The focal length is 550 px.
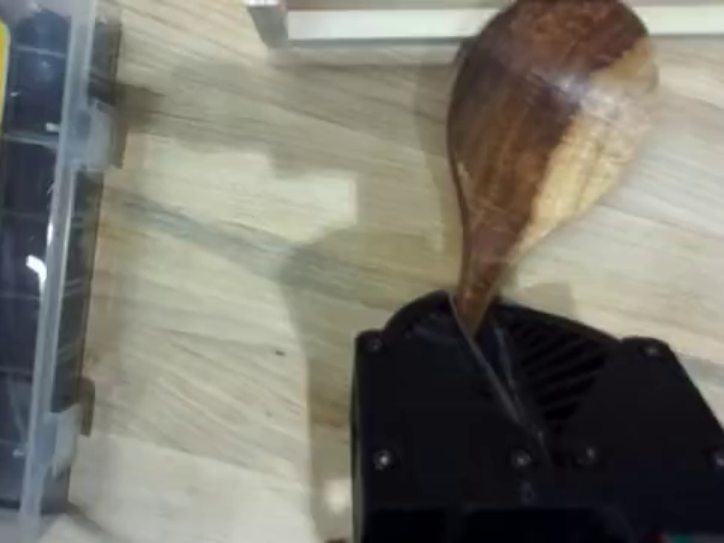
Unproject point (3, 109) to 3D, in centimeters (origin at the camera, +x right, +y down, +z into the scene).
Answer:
(-10.6, -4.8, 15.9)

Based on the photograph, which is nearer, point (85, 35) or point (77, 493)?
point (85, 35)

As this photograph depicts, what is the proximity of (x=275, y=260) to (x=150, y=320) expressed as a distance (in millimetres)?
52

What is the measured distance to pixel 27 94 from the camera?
0.160 m

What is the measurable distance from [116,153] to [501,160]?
0.136 metres

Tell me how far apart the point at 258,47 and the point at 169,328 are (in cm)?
10.8

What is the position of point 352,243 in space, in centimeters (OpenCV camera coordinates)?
(-0.4, -1.0, 20.5)

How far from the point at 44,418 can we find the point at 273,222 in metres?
0.102

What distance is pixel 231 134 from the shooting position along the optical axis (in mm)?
199

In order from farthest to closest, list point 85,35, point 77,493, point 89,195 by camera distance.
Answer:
point 77,493 → point 89,195 → point 85,35

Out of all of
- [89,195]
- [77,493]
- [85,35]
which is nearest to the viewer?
[85,35]

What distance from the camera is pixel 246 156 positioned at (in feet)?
0.656

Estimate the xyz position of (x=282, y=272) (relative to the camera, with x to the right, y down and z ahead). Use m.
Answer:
(-0.030, 0.000, 0.205)

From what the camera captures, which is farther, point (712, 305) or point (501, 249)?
point (712, 305)

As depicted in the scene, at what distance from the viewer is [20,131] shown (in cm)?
16.1

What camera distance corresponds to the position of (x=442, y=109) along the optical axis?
0.203m

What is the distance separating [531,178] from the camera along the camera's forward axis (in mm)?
185

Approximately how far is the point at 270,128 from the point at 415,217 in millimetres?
62

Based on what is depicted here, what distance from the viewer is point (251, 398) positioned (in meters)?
0.208

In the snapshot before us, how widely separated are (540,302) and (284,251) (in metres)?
0.099

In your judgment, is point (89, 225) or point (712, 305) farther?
point (712, 305)

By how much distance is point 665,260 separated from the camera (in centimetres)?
21.3

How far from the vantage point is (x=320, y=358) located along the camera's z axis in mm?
208
